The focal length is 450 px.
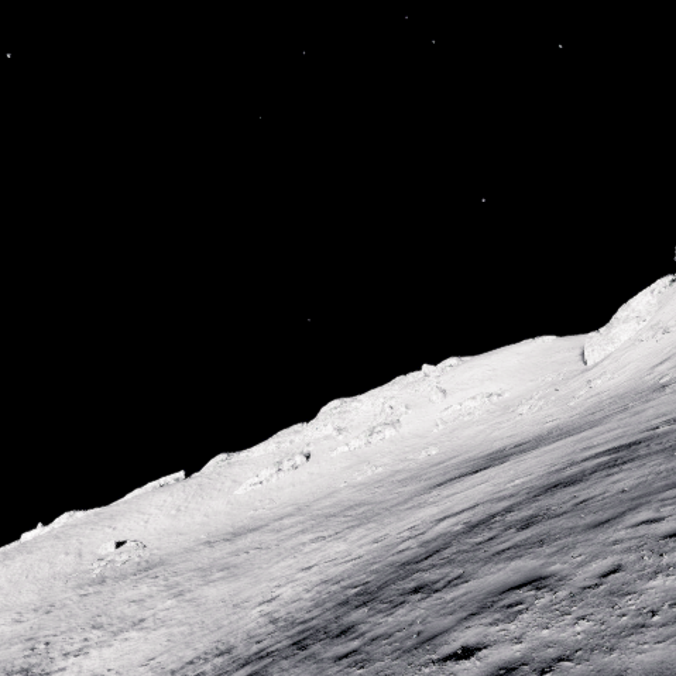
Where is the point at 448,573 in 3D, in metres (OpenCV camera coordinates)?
(2.53, 5.44, 10.11)

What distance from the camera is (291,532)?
40419 millimetres

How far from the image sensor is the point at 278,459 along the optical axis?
7734 cm

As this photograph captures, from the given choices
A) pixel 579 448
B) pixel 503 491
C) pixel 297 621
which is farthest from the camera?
pixel 579 448

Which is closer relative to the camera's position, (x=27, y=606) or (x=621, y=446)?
(x=621, y=446)

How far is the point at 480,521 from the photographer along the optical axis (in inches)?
576

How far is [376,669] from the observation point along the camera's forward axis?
6440 millimetres

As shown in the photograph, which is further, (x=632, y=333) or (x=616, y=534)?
(x=632, y=333)

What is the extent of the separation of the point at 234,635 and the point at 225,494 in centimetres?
5283

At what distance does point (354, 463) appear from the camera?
6495cm

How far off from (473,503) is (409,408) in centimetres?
5785

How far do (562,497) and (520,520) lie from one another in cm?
142

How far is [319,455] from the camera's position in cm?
7346

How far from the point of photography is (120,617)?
3459 cm

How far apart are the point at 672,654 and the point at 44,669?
39.3 metres

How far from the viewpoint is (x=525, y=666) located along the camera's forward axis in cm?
462

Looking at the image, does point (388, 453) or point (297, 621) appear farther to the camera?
point (388, 453)

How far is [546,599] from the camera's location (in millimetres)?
6039

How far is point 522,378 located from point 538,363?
552 centimetres

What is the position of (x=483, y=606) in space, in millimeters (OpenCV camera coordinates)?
(2277, 4222, 6876)

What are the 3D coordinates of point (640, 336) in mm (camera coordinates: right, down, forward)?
(36226, 45, 53522)

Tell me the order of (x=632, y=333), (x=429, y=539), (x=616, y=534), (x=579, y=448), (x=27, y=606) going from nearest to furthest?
(x=616, y=534), (x=429, y=539), (x=579, y=448), (x=27, y=606), (x=632, y=333)

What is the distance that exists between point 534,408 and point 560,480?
42488mm
